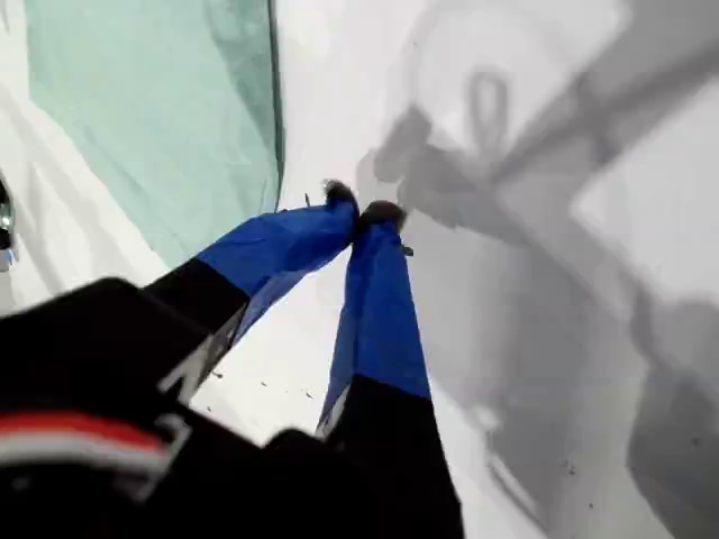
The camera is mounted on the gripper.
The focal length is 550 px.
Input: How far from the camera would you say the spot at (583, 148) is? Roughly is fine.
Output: 5 inches
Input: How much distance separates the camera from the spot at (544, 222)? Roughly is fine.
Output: 5 inches
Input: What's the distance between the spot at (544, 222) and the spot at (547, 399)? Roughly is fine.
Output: 2 inches
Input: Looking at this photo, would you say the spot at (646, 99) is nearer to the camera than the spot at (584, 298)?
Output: yes
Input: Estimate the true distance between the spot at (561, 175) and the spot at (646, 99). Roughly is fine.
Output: 1 inch
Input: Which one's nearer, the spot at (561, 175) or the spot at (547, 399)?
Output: the spot at (561, 175)
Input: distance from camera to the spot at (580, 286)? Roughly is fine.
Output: 5 inches
